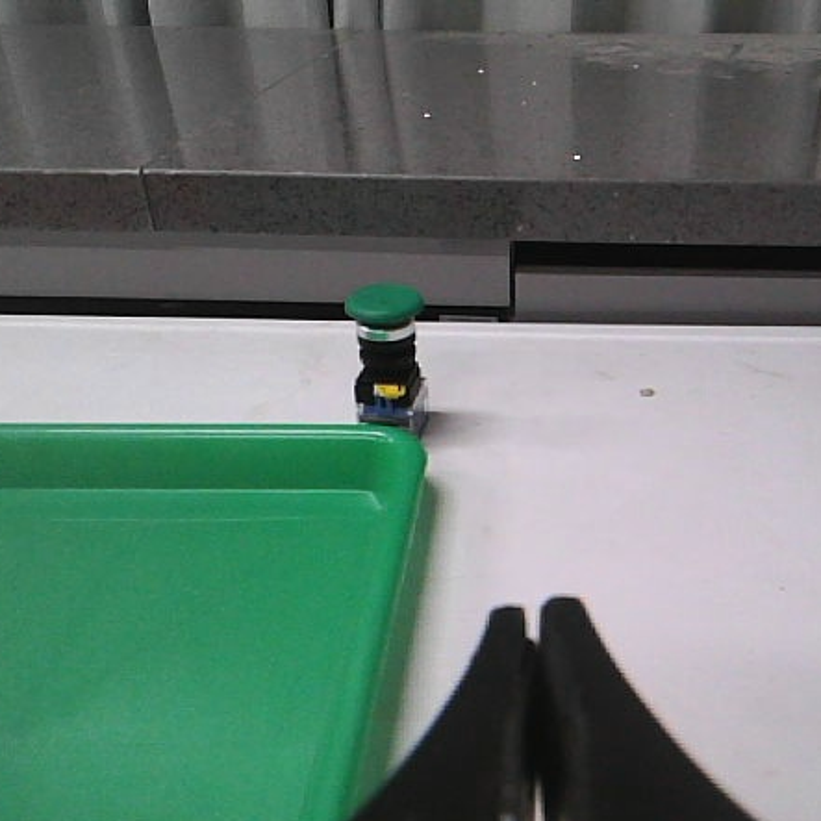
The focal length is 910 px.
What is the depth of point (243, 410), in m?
0.500
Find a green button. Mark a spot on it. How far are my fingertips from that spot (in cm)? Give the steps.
Where the fingertips would meet: at (552, 674), depth ≈ 11.7 cm
Green button: at (377, 304), depth ≈ 43.8 cm
Ahead = object depth - fingertip depth = 43.8 - 11.7 = 32.1 cm
Right of the fingertips ≈ -7.6 cm
Down from the fingertips ≈ -8.9 cm
Straight-line distance = √(ahead² + right² + down²) = √(32.1² + (-7.6)² + (-8.9)²) = 34.2 cm
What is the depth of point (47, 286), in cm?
60.8
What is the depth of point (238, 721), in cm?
31.7
